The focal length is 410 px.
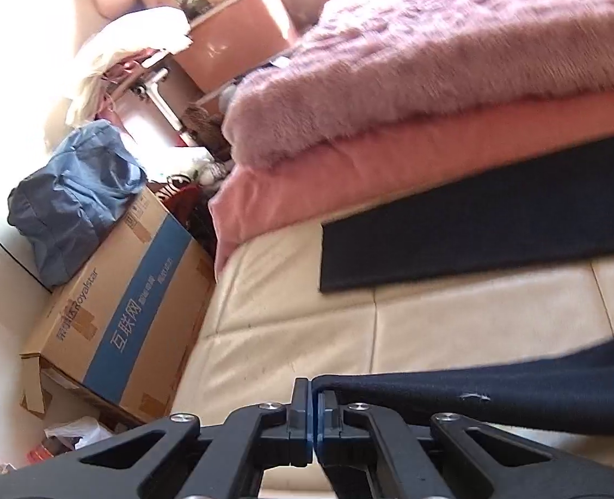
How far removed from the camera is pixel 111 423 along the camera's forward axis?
39.66 inches

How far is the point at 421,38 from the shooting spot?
0.435m

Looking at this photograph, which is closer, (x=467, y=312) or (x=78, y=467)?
(x=78, y=467)

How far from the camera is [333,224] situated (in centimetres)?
47.3

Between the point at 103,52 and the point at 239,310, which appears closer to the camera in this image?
the point at 239,310

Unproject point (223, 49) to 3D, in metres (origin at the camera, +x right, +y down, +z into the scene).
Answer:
(-0.390, -0.957, 1.729)

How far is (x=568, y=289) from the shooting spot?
0.874 ft

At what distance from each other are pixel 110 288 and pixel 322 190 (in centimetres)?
77.3

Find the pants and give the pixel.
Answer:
[588,396]

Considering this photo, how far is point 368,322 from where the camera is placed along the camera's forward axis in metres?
0.350

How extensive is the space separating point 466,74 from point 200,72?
1.712 meters

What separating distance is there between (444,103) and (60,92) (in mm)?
1556

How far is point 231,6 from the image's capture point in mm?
1586

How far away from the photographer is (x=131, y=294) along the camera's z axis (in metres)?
1.069

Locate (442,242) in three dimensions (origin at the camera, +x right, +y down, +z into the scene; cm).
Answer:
(13.0, -0.9, 37.5)

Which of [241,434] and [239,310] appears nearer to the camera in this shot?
[241,434]

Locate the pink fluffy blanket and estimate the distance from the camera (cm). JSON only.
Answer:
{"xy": [506, 37], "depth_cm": 37.4}

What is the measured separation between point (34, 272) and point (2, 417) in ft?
1.476

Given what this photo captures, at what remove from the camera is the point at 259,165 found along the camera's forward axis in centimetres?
56.4
